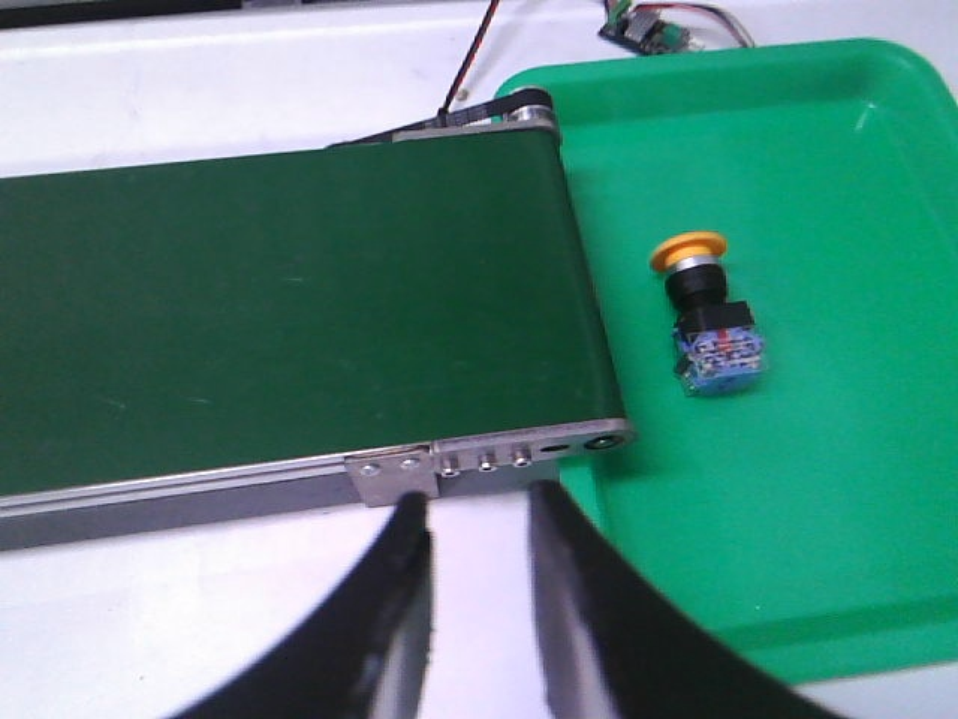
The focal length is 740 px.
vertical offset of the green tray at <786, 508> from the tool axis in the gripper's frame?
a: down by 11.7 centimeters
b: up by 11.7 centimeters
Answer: a
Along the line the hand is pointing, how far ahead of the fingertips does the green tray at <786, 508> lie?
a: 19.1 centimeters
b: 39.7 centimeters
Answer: a
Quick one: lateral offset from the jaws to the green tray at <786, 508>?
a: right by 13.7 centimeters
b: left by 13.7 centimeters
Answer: a
